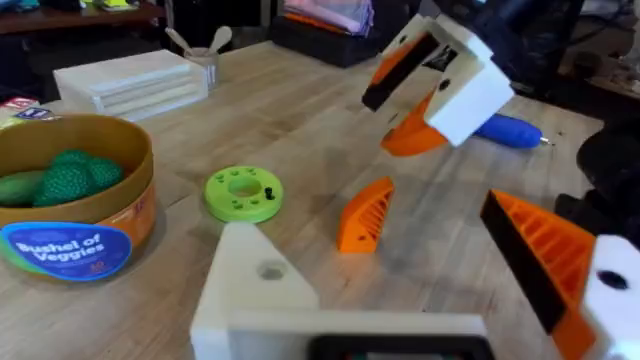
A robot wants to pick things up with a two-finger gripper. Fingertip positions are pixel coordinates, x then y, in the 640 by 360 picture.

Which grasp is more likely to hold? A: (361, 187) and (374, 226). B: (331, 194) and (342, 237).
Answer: A

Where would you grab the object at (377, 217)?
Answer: [[331, 211], [408, 206]]

